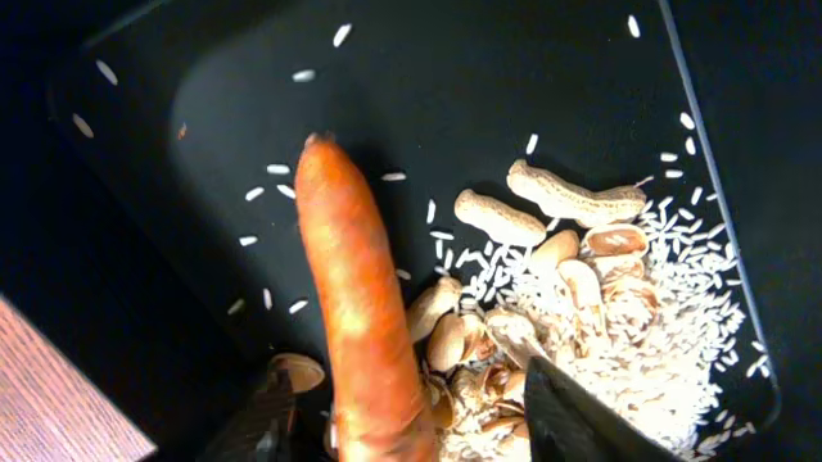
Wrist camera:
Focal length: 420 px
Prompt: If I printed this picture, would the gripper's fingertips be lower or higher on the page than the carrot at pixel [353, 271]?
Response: Lower.

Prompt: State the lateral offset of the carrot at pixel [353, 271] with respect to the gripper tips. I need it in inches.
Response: 0.6 in left.

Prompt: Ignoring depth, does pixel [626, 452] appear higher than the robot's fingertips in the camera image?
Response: No.

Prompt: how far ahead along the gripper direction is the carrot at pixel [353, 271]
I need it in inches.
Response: Approximately 0.9 in.

